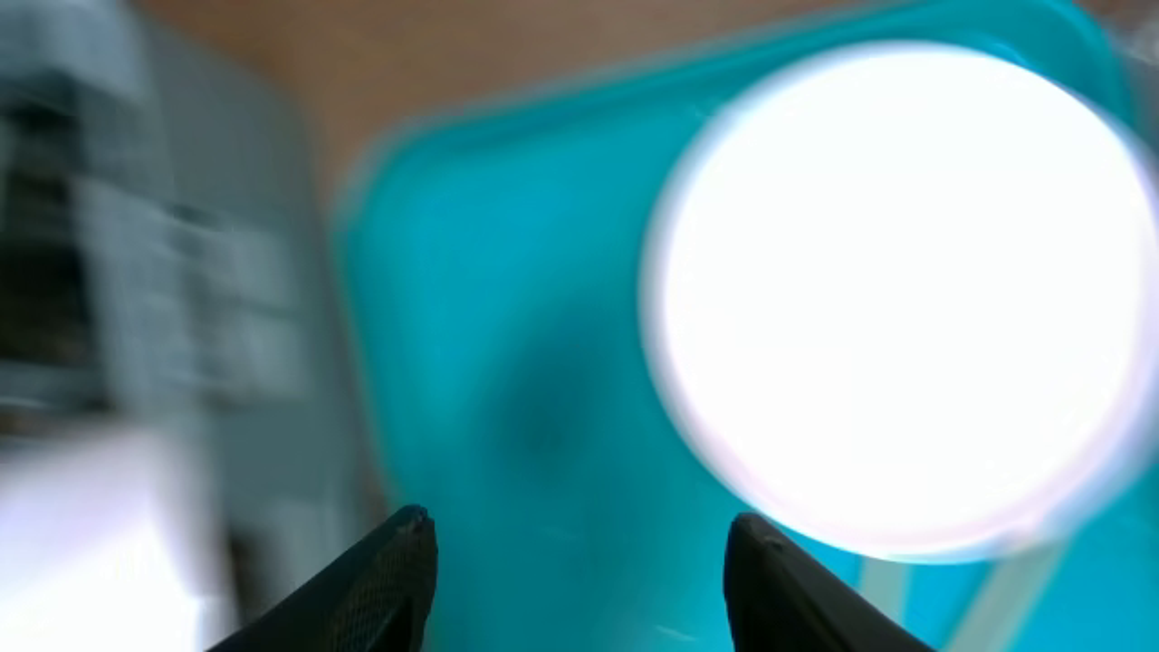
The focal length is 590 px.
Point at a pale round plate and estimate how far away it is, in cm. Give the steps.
Position in the image: (906, 299)
Edge pixels: (899, 42), (899, 560)
Size in the image = 560 − 42 = 518 px
True size ≈ 19.3 cm
Distance from the camera = focal length × true size / size in the image = 590 × 19.3 / 518 = 22.0 cm
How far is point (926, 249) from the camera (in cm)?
22.4
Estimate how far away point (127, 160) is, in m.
0.160
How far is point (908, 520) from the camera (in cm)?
22.3
